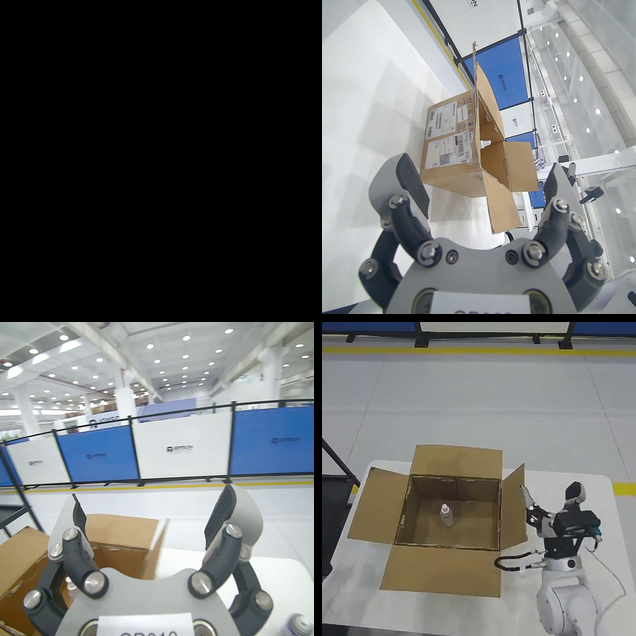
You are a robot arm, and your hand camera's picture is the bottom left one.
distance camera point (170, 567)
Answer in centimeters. Point (170, 567) sits about 47.0 centimeters away.
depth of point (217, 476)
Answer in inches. About 92.5 inches from the camera.
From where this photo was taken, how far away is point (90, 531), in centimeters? Looks like 43.3 centimeters.
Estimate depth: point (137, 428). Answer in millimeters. Roughly 2283 millimeters from the viewpoint.
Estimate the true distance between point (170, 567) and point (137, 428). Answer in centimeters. 214.2 centimeters
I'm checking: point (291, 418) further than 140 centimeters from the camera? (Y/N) Y.
